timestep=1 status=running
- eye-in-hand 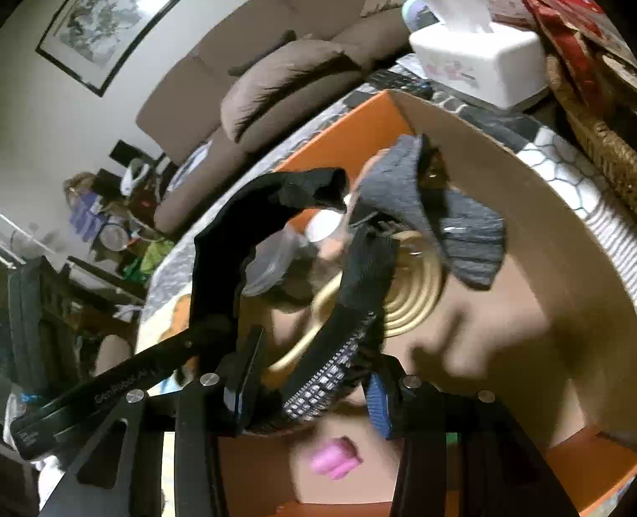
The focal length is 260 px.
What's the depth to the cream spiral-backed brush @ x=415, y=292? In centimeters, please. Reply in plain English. In camera coordinates, the cream spiral-backed brush @ x=415, y=292 has a depth of 16.7 centimeters.
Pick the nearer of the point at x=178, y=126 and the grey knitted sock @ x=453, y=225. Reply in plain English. In the comparison between the point at x=178, y=126 and the grey knitted sock @ x=453, y=225, the closer to the camera is the grey knitted sock @ x=453, y=225.
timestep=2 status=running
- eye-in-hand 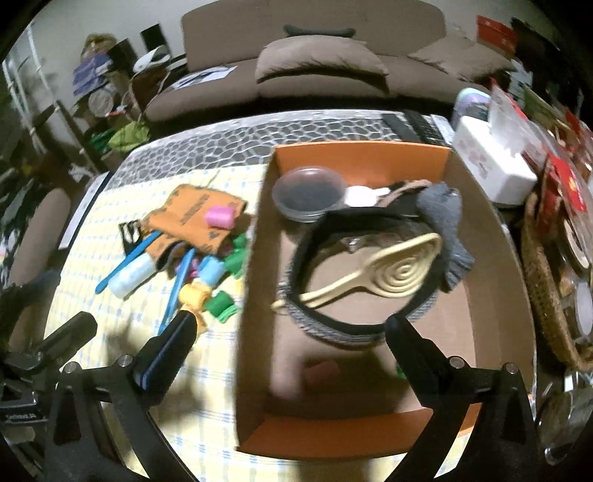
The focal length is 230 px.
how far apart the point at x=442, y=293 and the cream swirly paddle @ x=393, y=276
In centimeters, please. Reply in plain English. A string stretched from the point at x=442, y=293 to the cream swirly paddle @ x=393, y=276 would measure 8.0 centimeters.
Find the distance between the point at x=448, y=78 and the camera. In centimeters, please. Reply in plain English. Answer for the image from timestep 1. The camera sees the point at x=448, y=78 at a depth of 23.9 centimeters.
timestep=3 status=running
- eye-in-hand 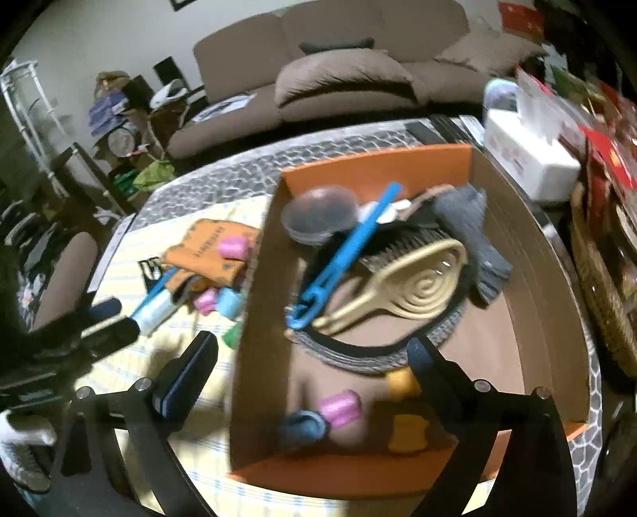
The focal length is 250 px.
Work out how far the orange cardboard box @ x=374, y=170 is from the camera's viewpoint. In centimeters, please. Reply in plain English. The photo places the orange cardboard box @ x=374, y=170 at a depth of 26.3 centimeters.
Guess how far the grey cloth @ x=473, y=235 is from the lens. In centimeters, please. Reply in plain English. Measured from the camera, the grey cloth @ x=473, y=235 is 17.0 centimeters away.
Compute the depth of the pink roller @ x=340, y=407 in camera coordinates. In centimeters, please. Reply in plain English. In this image, the depth of the pink roller @ x=340, y=407 is roughly 17.8 centimeters.
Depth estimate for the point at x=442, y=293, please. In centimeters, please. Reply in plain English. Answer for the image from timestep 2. The depth of the point at x=442, y=293 is 22.3 centimeters.
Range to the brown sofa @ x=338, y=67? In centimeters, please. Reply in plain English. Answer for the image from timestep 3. Looking through the camera, the brown sofa @ x=338, y=67 is about 68.4 centimeters away.
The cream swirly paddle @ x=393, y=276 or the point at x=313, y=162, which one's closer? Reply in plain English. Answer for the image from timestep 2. Of the cream swirly paddle @ x=393, y=276 and the point at x=313, y=162, the one nearer the lens is the cream swirly paddle @ x=393, y=276.
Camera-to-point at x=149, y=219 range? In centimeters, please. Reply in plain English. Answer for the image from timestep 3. Seen from the camera, the point at x=149, y=219 lies at a depth of 51.3 centimeters.
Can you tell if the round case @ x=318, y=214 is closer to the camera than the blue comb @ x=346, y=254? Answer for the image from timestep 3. No.
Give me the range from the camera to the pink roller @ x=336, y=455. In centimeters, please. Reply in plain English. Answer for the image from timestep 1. Along the camera's viewing axis, the pink roller @ x=336, y=455 is 14.7 centimeters out.
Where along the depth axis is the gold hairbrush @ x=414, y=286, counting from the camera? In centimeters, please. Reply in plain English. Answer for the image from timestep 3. The camera sees the gold hairbrush @ x=414, y=286 at a depth of 19.8 centimeters.
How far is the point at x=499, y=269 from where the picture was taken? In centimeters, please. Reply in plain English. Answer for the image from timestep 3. The scene depth at the point at x=499, y=269 is 18.7 centimeters.
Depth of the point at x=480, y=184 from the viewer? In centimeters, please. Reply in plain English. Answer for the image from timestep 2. The scene depth at the point at x=480, y=184 is 28.2 centimeters.
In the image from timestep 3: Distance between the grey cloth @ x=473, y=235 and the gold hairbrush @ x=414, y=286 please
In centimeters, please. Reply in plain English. The vector from the grey cloth @ x=473, y=235 to the gold hairbrush @ x=414, y=286 has a length of 6.9 centimeters.
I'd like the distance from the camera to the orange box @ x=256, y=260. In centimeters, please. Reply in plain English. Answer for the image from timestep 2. The distance from the camera to the orange box @ x=256, y=260 comes out to 19.0 centimeters.
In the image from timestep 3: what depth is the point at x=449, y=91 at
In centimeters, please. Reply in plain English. Looking through the camera, the point at x=449, y=91 is about 70.7 centimeters away.
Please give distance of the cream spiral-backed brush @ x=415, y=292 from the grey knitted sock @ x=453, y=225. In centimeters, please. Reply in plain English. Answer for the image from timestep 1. The Euclidean distance from the cream spiral-backed brush @ x=415, y=292 to the grey knitted sock @ x=453, y=225 measures 5.3 centimeters.
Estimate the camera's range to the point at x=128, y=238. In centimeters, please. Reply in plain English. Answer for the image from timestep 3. Along the camera's viewing axis, the point at x=128, y=238 is 49.3 centimeters out.
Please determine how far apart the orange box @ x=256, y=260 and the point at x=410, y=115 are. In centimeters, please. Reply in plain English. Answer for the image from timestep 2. From the orange box @ x=256, y=260 to the point at x=410, y=115 it is 50.8 centimeters.
